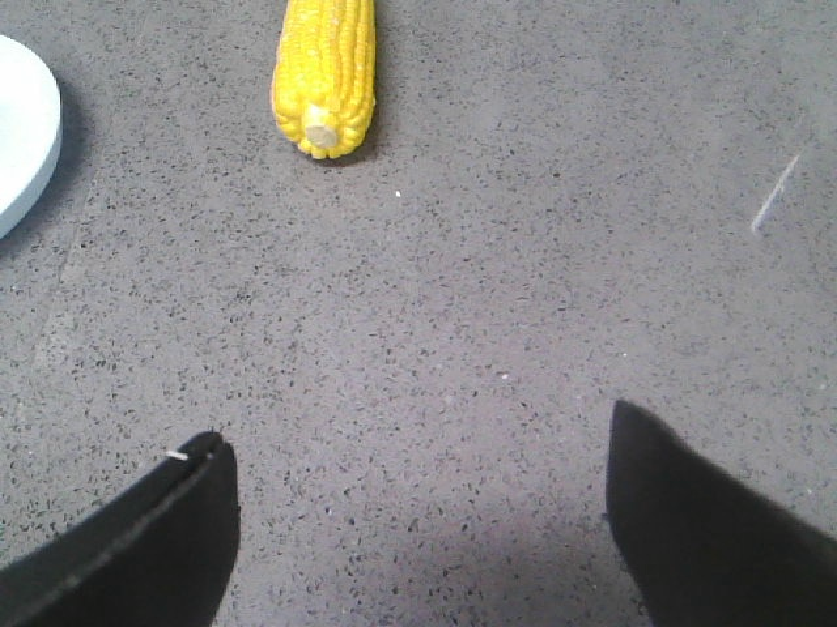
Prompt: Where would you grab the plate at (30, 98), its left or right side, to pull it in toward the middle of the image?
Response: right

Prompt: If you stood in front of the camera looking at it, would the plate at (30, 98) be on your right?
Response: yes

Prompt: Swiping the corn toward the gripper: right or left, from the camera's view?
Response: right

